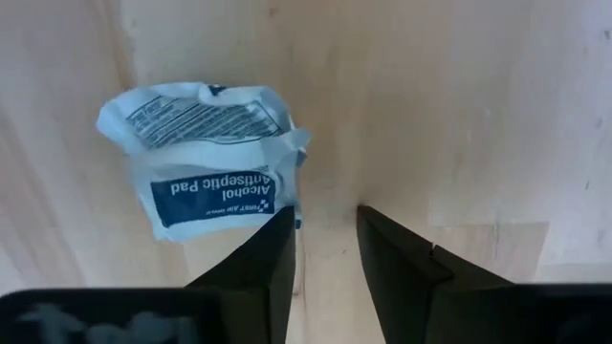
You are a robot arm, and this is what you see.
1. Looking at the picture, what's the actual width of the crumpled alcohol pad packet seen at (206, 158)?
About 51 millimetres
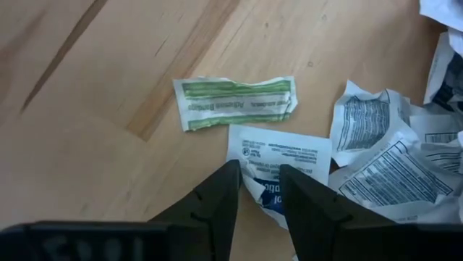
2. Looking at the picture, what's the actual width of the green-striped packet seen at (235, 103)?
About 19 millimetres
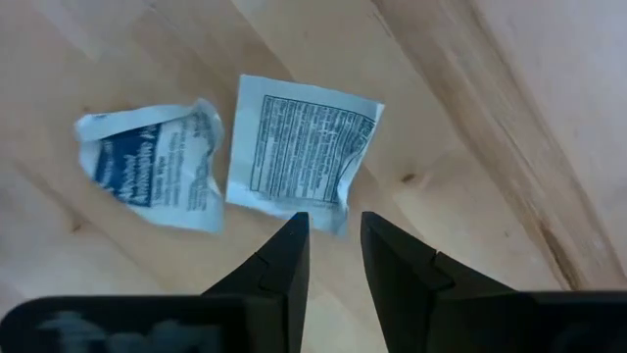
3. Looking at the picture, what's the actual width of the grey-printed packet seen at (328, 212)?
About 44 millimetres
